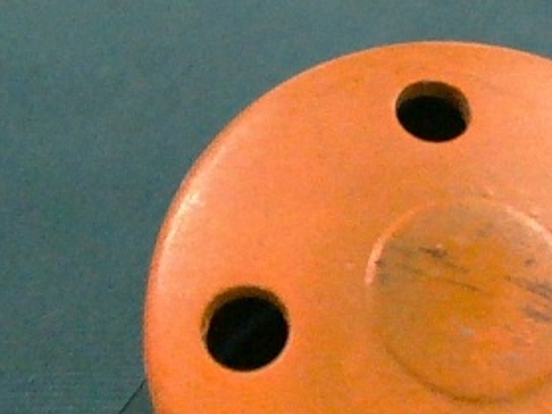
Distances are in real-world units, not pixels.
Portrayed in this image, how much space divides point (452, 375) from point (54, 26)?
387 millimetres

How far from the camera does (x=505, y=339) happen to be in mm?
65

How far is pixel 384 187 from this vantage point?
0.068 meters

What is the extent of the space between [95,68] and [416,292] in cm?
34.2

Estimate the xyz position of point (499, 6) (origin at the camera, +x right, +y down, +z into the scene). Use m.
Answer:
(0.119, -0.106, 0.416)

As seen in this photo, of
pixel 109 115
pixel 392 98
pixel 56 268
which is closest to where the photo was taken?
pixel 392 98

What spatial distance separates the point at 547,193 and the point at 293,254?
0.022 meters

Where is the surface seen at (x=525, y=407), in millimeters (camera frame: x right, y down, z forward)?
(20, 16, 65)

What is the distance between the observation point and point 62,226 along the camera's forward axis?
30.9 cm

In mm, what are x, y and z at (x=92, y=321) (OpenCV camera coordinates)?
(-63, 39, 277)

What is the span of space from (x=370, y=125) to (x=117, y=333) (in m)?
0.219

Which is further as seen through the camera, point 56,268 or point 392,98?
point 56,268

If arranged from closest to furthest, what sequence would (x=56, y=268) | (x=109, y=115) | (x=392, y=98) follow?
(x=392, y=98)
(x=56, y=268)
(x=109, y=115)

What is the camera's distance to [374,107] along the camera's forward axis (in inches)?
2.73

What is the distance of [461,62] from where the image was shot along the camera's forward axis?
0.071 m

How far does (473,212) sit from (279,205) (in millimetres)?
16

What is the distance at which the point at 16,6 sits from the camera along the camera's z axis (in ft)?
1.405

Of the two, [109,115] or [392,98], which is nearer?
[392,98]

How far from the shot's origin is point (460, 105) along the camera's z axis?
2.79 inches

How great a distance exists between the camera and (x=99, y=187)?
1.064 ft

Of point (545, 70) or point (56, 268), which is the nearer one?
point (545, 70)

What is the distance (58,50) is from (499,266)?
363 millimetres

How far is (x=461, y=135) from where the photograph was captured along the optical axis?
6.9cm
